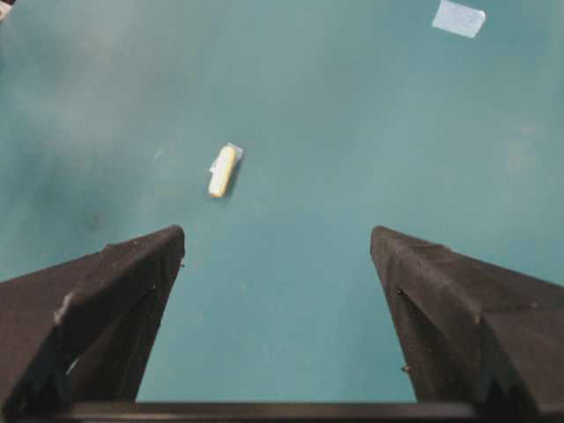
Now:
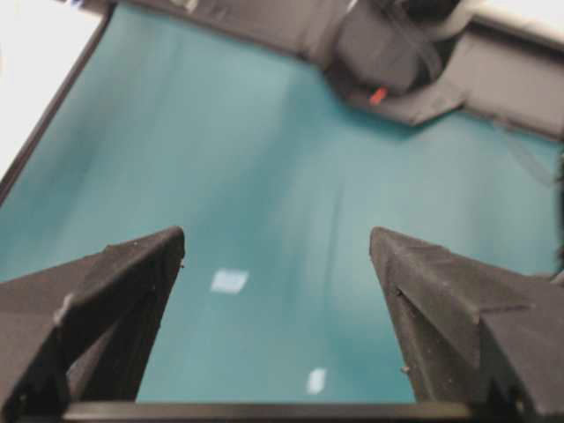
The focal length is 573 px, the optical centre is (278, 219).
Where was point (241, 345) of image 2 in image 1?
[438, 113]
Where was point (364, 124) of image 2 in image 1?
out of view
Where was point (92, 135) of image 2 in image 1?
out of view
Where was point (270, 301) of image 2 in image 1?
[489, 53]
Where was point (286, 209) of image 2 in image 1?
out of view
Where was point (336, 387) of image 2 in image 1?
out of view
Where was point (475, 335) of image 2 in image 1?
on the gripper
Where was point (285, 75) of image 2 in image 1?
out of view
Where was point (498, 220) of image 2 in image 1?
out of view
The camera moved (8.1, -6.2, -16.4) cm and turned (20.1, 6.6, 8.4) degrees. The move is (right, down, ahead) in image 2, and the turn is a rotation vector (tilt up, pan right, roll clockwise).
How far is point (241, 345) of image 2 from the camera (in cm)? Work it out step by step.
Same point in image 1: (438, 113)
Lens distortion: small
Without the rotation = (438, 113) rotated by (-20.1, -6.6, -8.4) degrees = (365, 299)
Disparity in x = 365 - 241 = 124 px
Pixels from centre = 365 - 278 = 87 px
Depth = (focal length * move right - pixels from centre * move ahead) / disparity = (573 * 8.1 - 87 * (-16.4)) / 124 = (4641.3 - (-1426.8)) / 124 = 6068.1 / 124 = 48.9 cm
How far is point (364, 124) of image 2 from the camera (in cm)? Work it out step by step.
Same point in image 1: out of view, so can't triangulate
Depth ~ 63.1 cm
